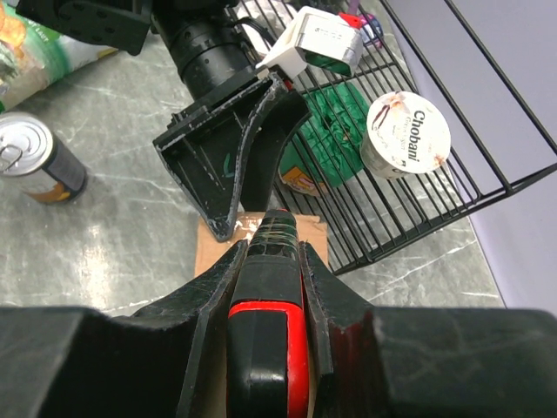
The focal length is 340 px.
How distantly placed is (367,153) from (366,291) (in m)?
0.225

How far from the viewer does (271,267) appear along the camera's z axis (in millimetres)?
108

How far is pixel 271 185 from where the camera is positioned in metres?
0.322

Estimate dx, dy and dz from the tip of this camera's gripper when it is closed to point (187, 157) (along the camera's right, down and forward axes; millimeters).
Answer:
(-65, -55, 99)

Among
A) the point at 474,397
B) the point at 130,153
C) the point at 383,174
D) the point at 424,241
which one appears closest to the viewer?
the point at 474,397

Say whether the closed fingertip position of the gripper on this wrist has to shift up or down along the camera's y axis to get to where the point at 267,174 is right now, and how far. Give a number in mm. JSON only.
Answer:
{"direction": "up", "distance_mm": 49}

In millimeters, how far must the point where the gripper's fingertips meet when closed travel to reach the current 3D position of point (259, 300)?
58

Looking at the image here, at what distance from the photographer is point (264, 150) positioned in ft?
1.042

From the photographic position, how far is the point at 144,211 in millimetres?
471

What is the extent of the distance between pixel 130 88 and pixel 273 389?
0.552m

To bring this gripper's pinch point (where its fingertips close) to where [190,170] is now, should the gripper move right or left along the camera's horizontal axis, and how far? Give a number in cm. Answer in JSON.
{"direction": "left", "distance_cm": 6.4}

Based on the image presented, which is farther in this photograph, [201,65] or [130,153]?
[130,153]

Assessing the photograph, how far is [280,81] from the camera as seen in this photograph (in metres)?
0.219

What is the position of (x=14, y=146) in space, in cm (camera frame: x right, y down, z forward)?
(-28.8, -6.4, 36.1)

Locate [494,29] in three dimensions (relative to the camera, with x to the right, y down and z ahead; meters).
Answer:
(0.296, -0.250, 0.477)

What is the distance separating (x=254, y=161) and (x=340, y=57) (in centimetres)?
12.5

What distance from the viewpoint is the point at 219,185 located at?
24.7 cm

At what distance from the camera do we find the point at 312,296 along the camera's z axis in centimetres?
8.9

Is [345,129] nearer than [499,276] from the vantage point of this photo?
Yes

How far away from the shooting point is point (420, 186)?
569 mm

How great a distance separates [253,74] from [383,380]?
0.770 feet

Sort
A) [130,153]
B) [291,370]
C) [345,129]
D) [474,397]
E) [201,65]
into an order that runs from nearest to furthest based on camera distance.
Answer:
[474,397]
[291,370]
[201,65]
[345,129]
[130,153]

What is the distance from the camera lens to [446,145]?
359mm

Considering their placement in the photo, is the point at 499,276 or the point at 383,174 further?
the point at 499,276

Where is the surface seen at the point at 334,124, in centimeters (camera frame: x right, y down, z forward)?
(6.2, -10.4, 43.0)

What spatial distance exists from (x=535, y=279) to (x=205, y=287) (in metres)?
0.563

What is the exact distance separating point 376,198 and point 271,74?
37.0cm
